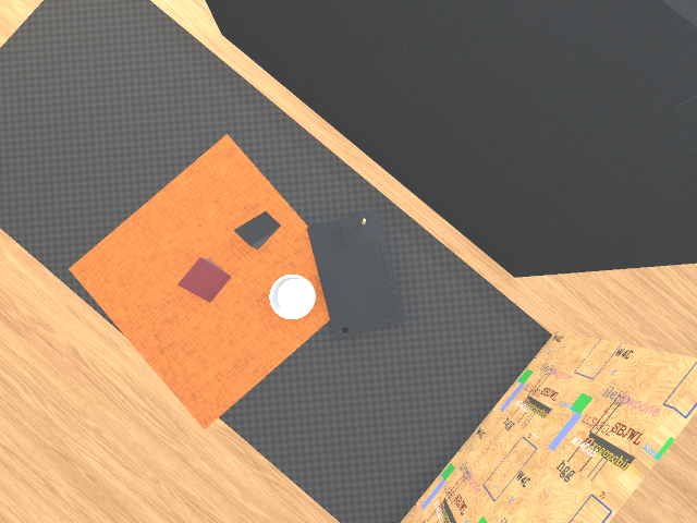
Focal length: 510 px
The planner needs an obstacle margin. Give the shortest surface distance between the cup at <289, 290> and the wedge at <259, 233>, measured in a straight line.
about 7.3 centimeters
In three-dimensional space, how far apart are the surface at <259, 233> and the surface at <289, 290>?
about 11.8 centimeters
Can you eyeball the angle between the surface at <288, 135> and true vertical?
about 90°
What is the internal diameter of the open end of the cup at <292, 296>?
about 6.9 centimeters
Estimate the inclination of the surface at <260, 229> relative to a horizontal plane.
about 51°
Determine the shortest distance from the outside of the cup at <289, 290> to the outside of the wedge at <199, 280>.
about 8.8 centimeters
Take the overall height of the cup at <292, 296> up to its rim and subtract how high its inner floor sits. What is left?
about 5.5 centimeters
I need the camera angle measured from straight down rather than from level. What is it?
about 3°
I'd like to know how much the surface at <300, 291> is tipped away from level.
about 0°
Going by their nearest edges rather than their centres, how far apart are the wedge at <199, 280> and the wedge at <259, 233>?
about 7.0 centimeters
